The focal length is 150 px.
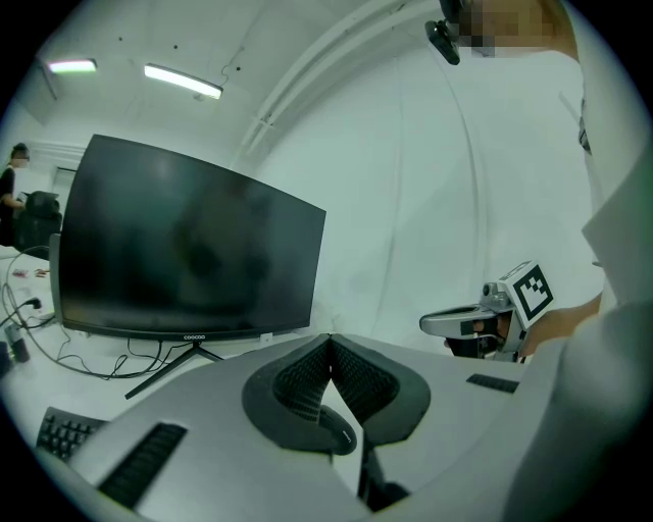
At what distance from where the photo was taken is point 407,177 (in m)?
0.546

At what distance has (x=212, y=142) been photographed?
73.63 inches

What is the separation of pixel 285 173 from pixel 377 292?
1.571m

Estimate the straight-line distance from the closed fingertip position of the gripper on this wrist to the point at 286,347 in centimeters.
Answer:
4.1

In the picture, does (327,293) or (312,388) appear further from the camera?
(327,293)

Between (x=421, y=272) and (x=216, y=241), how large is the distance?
22.64 inches

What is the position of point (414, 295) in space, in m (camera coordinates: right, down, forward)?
(0.291, 0.117, 0.472)

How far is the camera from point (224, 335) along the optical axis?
0.929 ft

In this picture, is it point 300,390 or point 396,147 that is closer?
point 300,390

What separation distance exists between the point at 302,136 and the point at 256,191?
167.5cm

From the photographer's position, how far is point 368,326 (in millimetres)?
571

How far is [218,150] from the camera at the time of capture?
1986 mm

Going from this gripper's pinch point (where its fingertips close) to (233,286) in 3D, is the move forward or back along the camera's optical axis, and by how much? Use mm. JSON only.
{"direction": "forward", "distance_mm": 185}

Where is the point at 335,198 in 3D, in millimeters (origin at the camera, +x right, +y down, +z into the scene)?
(40, -356, 848)

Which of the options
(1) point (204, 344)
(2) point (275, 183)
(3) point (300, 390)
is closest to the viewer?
(3) point (300, 390)

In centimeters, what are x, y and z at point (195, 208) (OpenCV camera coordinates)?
(-24.8, -9.7, 22.8)

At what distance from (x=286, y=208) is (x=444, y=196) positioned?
520mm

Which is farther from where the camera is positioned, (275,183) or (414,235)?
(275,183)

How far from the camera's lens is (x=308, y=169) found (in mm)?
1151

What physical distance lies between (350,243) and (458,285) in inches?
18.45

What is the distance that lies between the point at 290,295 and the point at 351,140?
100.0 cm

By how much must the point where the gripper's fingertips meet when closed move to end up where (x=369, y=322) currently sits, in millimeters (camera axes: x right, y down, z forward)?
(156, 193, 462)

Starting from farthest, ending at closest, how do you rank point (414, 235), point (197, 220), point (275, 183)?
point (275, 183), point (414, 235), point (197, 220)

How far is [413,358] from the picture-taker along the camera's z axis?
0.230ft

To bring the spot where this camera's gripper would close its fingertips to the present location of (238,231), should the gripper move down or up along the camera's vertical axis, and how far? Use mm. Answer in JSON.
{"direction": "up", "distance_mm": 113}

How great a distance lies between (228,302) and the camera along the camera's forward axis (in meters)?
0.288

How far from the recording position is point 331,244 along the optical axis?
0.810m
